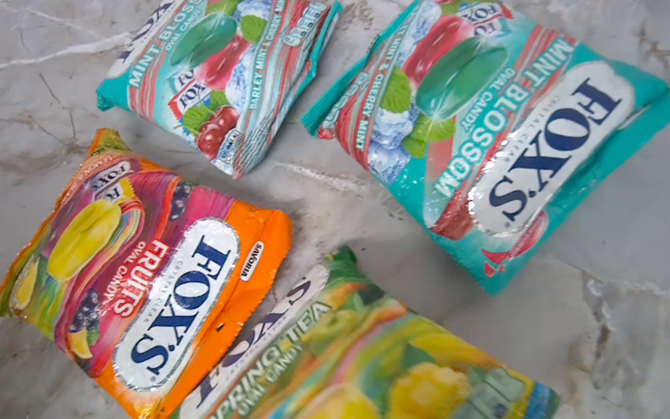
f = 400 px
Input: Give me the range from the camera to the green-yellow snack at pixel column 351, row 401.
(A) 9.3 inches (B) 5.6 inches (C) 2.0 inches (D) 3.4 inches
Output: (B) 5.6 inches
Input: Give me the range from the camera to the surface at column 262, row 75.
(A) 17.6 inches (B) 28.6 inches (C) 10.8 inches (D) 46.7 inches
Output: (C) 10.8 inches
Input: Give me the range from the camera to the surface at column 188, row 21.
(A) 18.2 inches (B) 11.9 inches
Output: (B) 11.9 inches
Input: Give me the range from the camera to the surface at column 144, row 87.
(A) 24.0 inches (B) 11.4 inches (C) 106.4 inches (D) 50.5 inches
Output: (B) 11.4 inches
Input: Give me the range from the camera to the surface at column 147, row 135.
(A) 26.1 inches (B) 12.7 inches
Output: (B) 12.7 inches
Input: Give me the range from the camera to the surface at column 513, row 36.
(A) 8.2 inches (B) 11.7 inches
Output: (A) 8.2 inches
